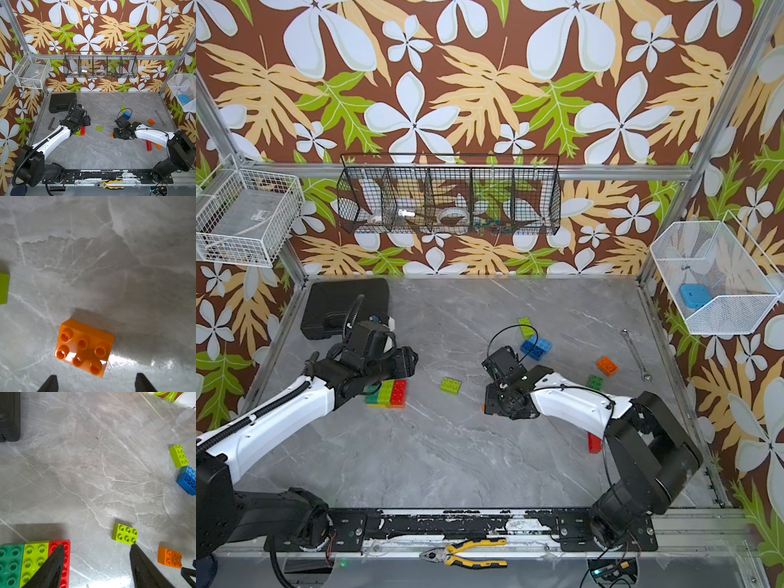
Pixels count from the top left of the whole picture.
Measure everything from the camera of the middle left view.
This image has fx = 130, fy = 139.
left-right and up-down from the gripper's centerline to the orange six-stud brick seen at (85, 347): left: 0.01 meters / up: 0.01 meters
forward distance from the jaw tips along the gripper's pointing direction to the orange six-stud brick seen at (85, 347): 0.02 meters
